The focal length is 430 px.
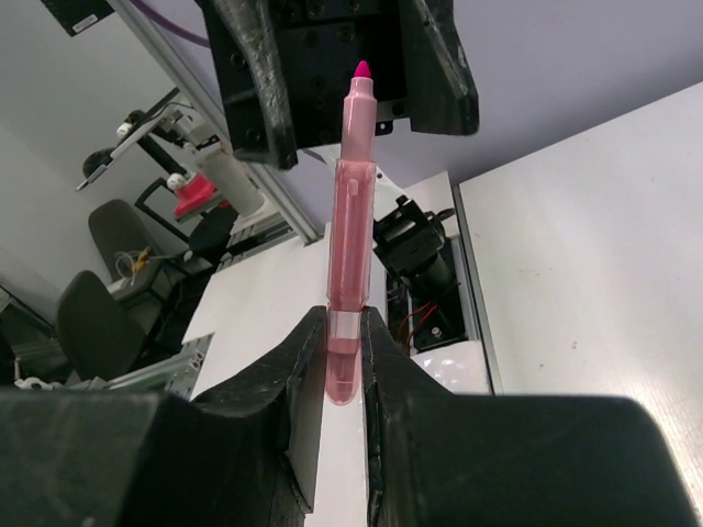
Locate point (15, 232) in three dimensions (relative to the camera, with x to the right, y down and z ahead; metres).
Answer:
(-1.834, -0.150, 2.264)

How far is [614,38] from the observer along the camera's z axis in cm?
65.7

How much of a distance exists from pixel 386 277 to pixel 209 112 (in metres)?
0.410

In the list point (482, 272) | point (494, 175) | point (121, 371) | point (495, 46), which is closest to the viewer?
point (482, 272)

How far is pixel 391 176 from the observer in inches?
32.58

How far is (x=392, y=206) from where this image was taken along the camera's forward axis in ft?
1.706

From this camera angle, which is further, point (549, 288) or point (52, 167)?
point (52, 167)

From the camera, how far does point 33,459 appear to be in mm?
31

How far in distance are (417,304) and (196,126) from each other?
25.82 inches

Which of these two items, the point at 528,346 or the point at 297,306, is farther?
the point at 297,306

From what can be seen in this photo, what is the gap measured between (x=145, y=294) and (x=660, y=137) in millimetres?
2544

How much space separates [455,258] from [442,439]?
2.039ft

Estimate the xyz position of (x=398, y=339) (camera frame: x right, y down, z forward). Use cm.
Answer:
(5.0, 10.8, 58.7)

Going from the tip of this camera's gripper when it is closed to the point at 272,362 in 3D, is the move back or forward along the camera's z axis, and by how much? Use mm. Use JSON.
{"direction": "back", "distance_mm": 56}

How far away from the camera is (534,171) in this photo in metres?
0.691

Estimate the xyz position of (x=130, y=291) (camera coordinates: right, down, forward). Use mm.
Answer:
(-1294, 174, 2399)

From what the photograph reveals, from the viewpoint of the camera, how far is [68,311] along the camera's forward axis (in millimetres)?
1599

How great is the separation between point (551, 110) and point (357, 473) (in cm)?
64.5

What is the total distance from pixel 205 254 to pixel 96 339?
551mm

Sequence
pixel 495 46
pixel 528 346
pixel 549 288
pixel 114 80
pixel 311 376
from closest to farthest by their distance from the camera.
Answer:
1. pixel 311 376
2. pixel 528 346
3. pixel 549 288
4. pixel 495 46
5. pixel 114 80

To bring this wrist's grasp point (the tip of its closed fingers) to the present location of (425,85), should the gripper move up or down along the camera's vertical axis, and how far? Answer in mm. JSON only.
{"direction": "up", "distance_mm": 81}

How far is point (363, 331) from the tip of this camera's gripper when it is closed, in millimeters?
32

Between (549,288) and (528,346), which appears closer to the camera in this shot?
(528,346)

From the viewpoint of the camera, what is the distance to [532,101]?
0.723 metres

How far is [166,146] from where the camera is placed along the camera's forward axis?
4.622ft

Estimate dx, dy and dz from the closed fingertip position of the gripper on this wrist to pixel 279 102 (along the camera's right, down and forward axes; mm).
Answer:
(-18, -65, -25)

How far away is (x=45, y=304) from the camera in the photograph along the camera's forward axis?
2.443m
